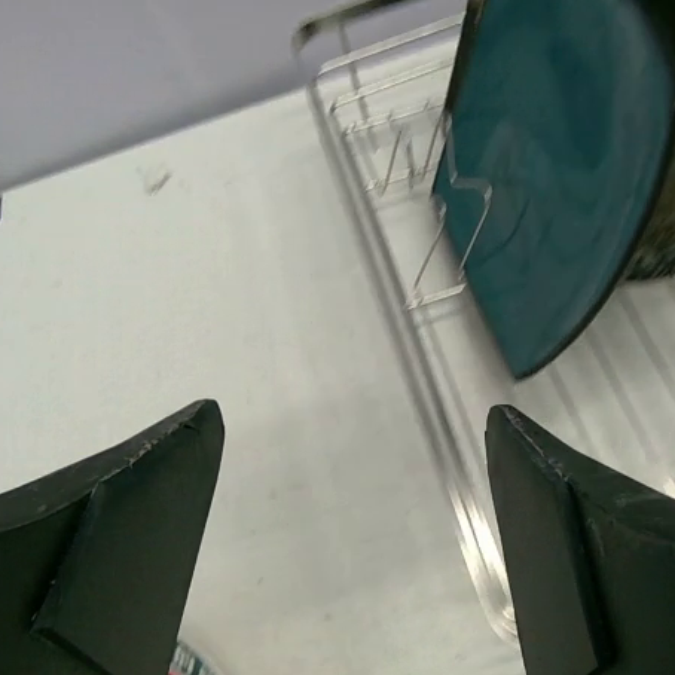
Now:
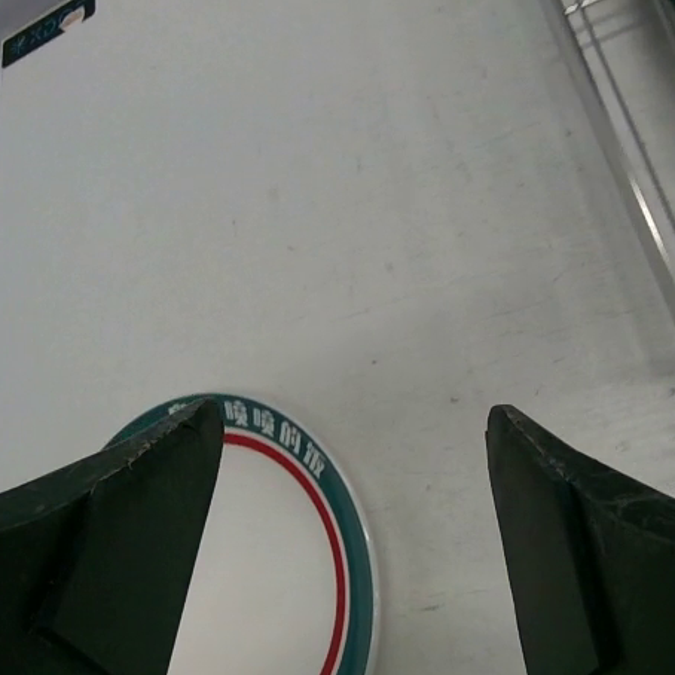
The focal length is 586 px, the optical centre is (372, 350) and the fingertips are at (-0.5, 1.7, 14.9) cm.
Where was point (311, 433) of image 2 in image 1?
[203, 655]
